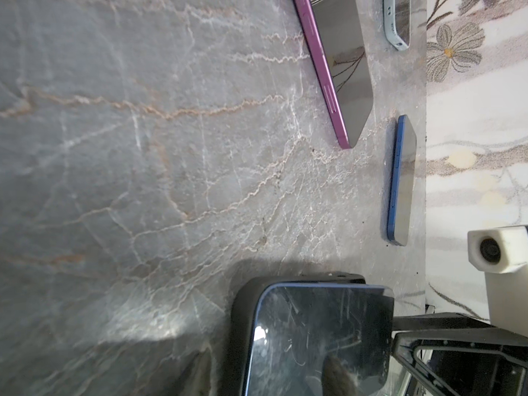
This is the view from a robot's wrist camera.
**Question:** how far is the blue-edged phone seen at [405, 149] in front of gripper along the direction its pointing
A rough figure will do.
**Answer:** 25 centimeters

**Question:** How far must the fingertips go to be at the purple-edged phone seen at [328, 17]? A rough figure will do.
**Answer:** 18 centimeters

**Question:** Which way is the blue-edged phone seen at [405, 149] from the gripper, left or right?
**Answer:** right

